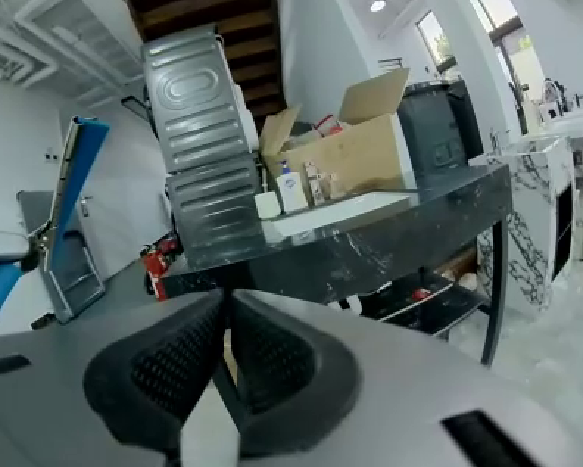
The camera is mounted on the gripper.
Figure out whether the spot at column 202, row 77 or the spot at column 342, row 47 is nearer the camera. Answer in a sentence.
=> The spot at column 202, row 77 is nearer.
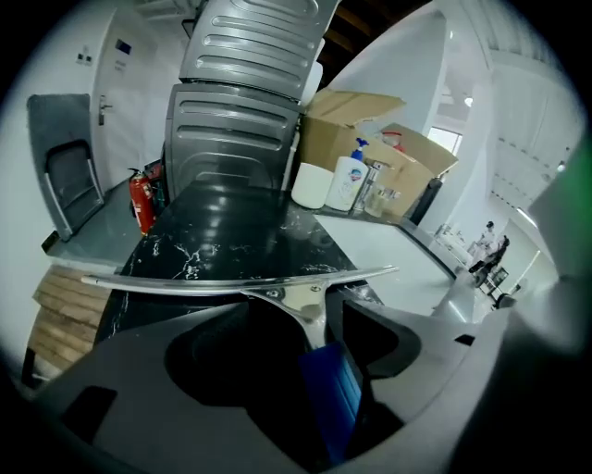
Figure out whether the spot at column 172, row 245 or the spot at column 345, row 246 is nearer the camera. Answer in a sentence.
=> The spot at column 172, row 245 is nearer.
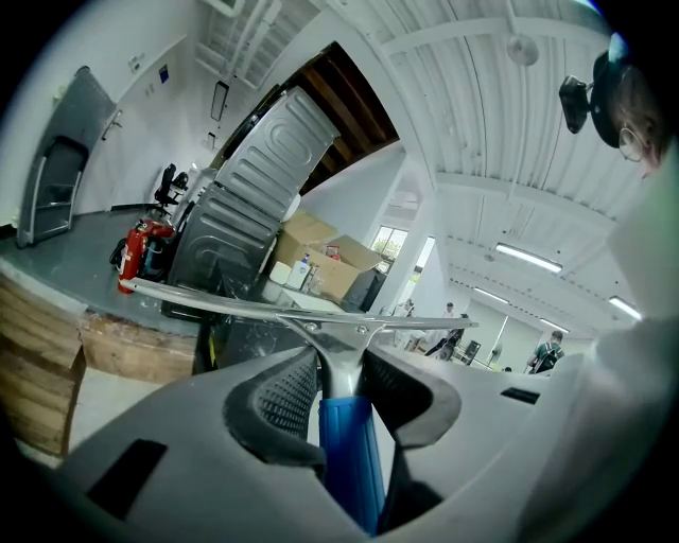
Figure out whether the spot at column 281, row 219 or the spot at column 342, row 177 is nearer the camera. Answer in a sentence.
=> The spot at column 281, row 219 is nearer.
